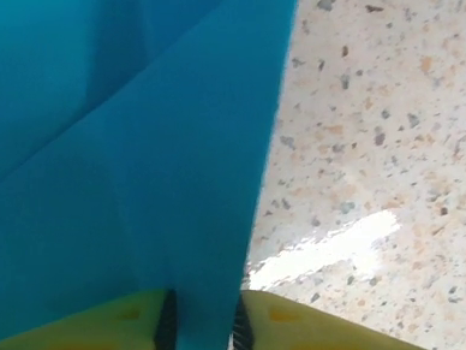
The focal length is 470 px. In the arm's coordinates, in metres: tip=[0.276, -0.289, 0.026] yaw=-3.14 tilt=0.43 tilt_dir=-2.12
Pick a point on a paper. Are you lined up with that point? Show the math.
Paper: pixel (90, 92)
Going straight down, the gripper lands at: (199, 302)
Offset right in the picture ≈ -0.021 m
Offset up in the picture ≈ 0.044 m
Picture right, in the arm's axes = (cos(yaw), sin(yaw)) = (cos(-3.14), sin(-3.14)) = (-1.000, -0.002)
Picture up, in the arm's axes = (-sin(yaw), cos(yaw)) = (0.002, -1.000)
Move = offset right × picture right + offset up × picture up = -0.021 × (-1.000, -0.002) + 0.044 × (0.002, -1.000) = (0.021, -0.044) m
Goal = tip + move = (0.276, -0.289) + (0.021, -0.044) = (0.297, -0.333) m
Length of the move = √(0.021² + (-0.044)²) = 0.049 m
Lined up (within 0.02 m)? 0.049 ≥ 0.02, so no
